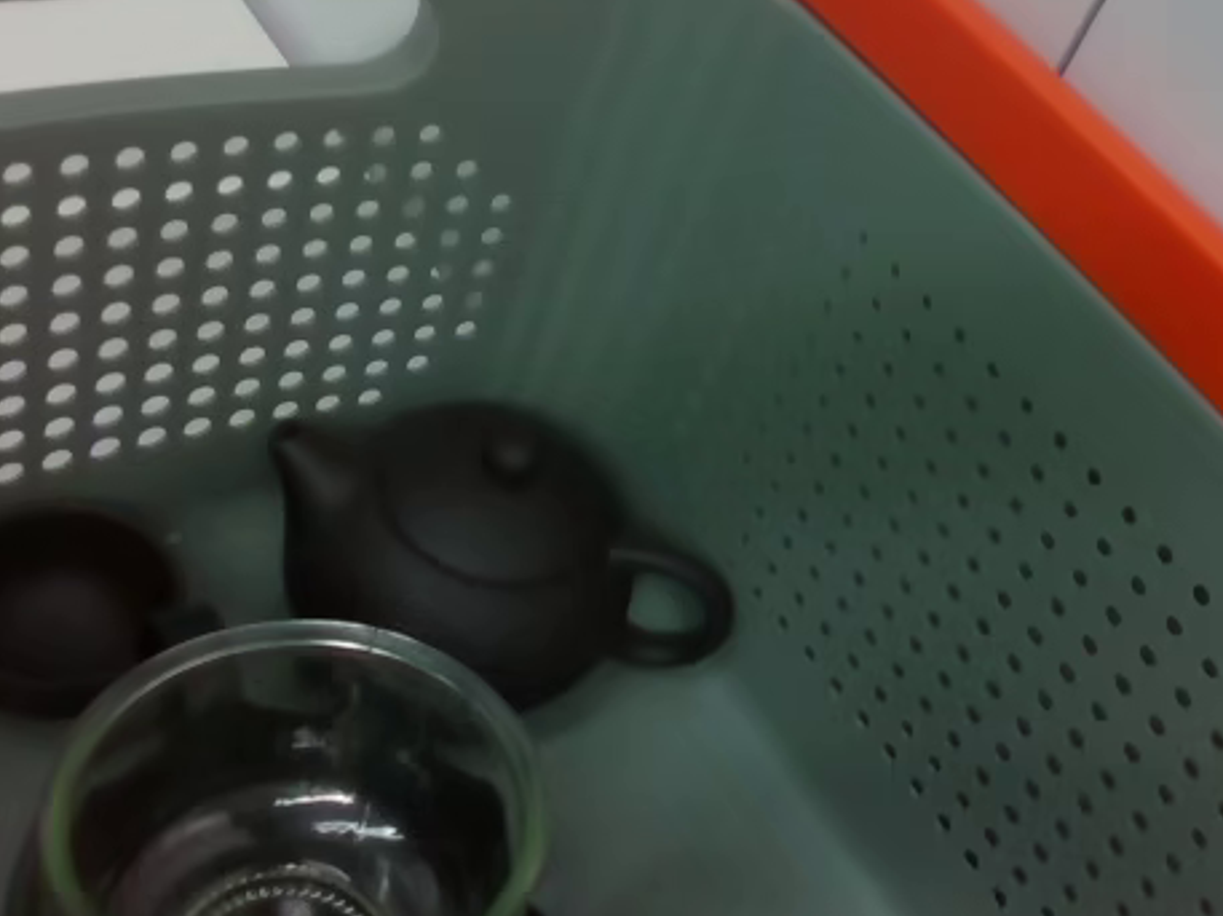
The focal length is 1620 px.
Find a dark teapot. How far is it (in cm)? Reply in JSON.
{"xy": [464, 528], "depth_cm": 36.0}
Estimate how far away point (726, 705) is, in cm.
41.2
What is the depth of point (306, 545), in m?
0.364
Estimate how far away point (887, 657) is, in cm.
37.4
